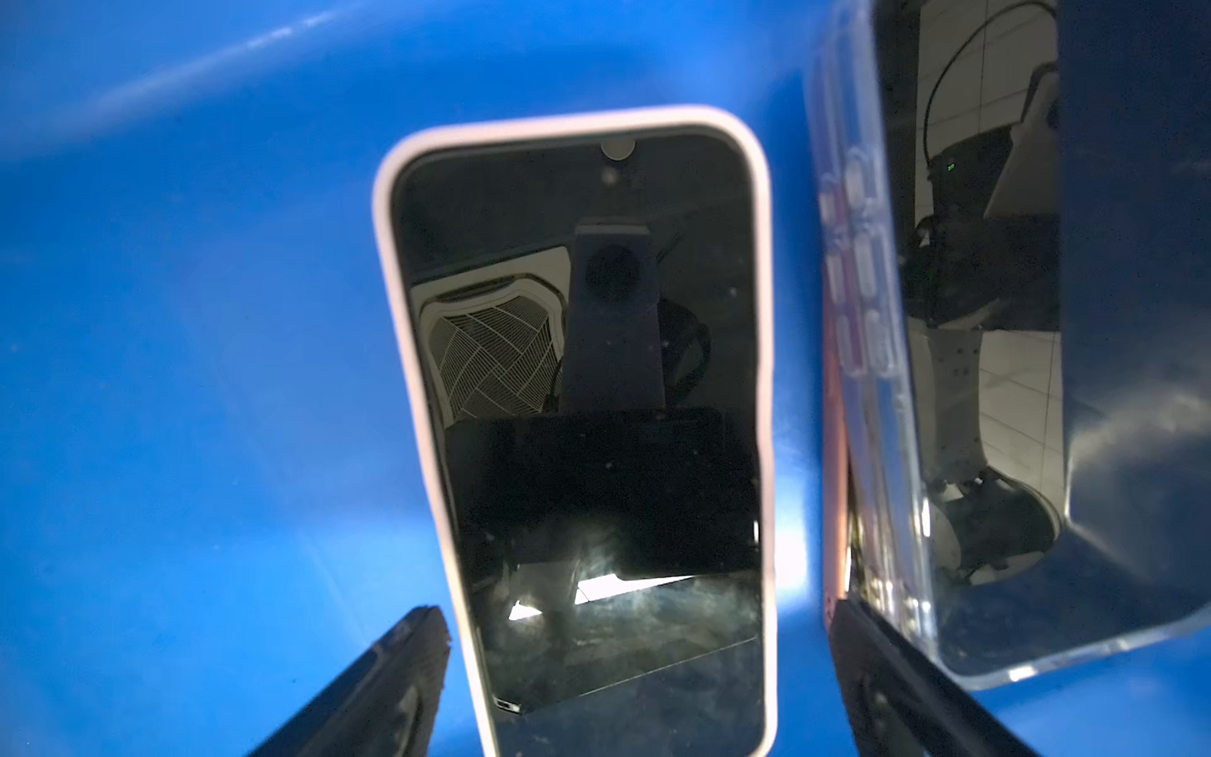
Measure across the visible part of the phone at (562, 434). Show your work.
Physical size ~ 9.0 cm
Endpoints: (417, 438), (770, 430)
Apparent size = sqrt((770 - 417)**2 + (438 - 430)**2) = 353 px
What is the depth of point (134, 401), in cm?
10.4
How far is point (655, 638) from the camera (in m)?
0.120
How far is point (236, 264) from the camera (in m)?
0.099
